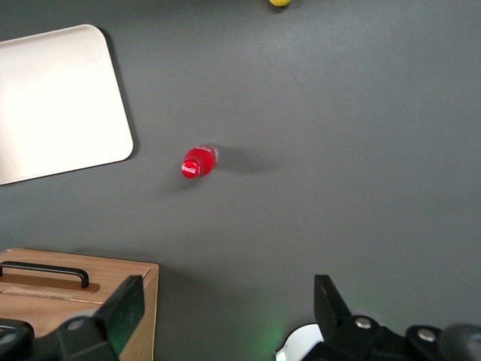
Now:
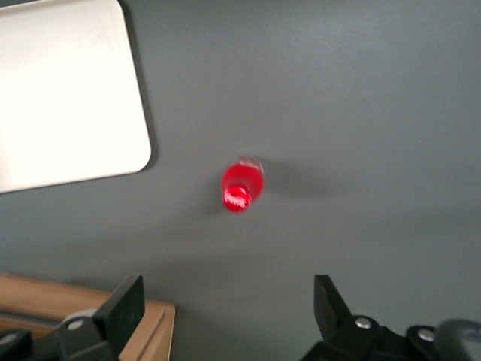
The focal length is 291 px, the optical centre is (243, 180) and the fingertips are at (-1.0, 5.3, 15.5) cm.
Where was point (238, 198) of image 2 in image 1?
[191, 169]
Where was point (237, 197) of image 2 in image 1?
[190, 168]
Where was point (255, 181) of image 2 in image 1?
[207, 159]
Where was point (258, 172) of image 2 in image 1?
[210, 153]
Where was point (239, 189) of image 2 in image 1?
[192, 163]
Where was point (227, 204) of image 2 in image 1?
[183, 172]
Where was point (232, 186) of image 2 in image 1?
[187, 161]
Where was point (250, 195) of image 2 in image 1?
[200, 166]
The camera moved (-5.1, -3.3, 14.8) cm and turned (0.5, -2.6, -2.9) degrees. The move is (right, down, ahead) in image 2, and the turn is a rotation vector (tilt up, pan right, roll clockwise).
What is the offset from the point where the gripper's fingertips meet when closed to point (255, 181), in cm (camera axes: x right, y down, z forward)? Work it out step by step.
In image 1: (207, 159)
Lens distortion: small
Without the rotation = (207, 159) rotated by (-0.5, 2.6, 2.9) degrees = (221, 160)
Parallax in x = 221 - 255 = -34 px
Pixels from centre = 221 - 243 = -22 px
Depth = (focal length * move right - pixels from centre * move ahead) / parallax = (291 * (-5.1) - (-22) * 14.8) / (-34) = (-1484.1 - (-325.6)) / (-34) = -1158.5 / (-34) = 34.1 cm
Right of the camera = (x - centre x) * depth / focal length = (255 - 243) * 34.1 / 291 = 1.4 cm
Down from the camera = (y - centre y) * depth / focal length = (181 - 180) * 34.1 / 291 = 0.1 cm
Offset = (right, down, depth) - fingertips = (1.4, 0.1, 34.1) - (-1.0, 5.3, 15.5) = (2.4, -5.2, 18.6) cm
If I closed now, would that point be between the fingertips? no
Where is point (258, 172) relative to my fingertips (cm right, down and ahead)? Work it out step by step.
In image 1: (210, 153)
Lens distortion: small
Without the rotation = (210, 153) rotated by (-0.5, 2.6, 2.9) degrees = (225, 154)
Parallax in x = 225 - 258 = -33 px
Pixels from centre = 225 - 243 = -18 px
Depth = (focal length * move right - pixels from centre * move ahead) / parallax = (291 * (-5.1) - (-18) * 14.8) / (-33) = (-1484.1 - (-266.4)) / (-33) = -1217.7 / (-33) = 36.9 cm
Right of the camera = (x - centre x) * depth / focal length = (258 - 243) * 36.9 / 291 = 1.9 cm
Down from the camera = (y - centre y) * depth / focal length = (172 - 180) * 36.9 / 291 = -1.0 cm
Offset = (right, down, depth) - fingertips = (1.9, -1.0, 36.9) - (-1.0, 5.3, 15.5) = (2.9, -6.3, 21.4) cm
If I closed now, would that point be between the fingertips? no
